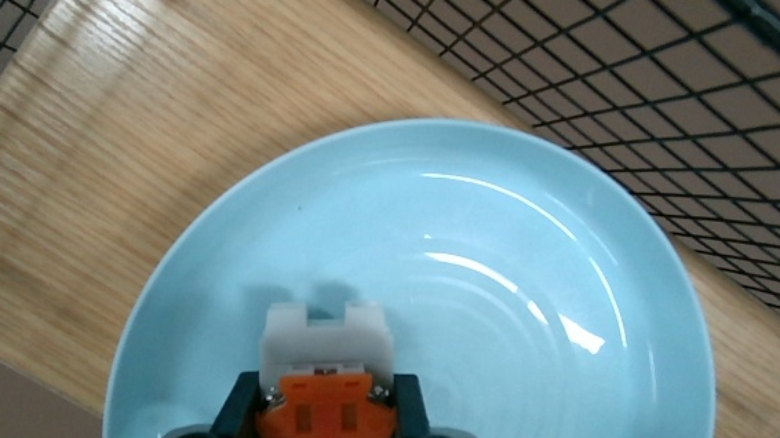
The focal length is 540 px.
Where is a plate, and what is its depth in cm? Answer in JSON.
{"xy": [545, 317], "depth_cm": 17.4}
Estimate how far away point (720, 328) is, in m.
0.186
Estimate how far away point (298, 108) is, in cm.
16.2
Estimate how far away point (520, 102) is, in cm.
16.3
